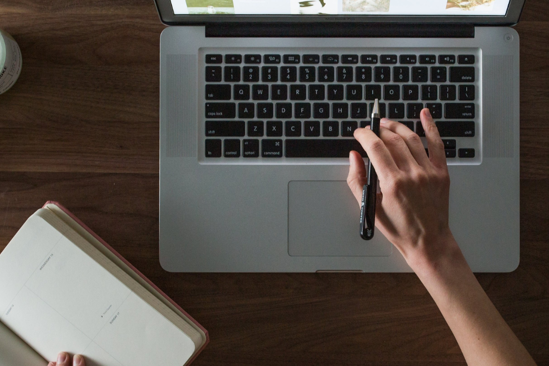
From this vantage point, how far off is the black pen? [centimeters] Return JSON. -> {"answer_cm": 57.9}
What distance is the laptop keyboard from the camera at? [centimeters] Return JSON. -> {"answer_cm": 63.0}
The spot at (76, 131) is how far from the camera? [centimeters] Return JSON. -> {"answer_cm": 65.2}
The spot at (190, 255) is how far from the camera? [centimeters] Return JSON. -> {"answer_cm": 62.9}
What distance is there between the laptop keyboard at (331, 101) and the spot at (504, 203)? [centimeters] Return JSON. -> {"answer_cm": 20.2}
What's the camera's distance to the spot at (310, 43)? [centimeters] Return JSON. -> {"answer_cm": 63.0}
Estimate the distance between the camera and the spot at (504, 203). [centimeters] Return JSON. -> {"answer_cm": 62.6}
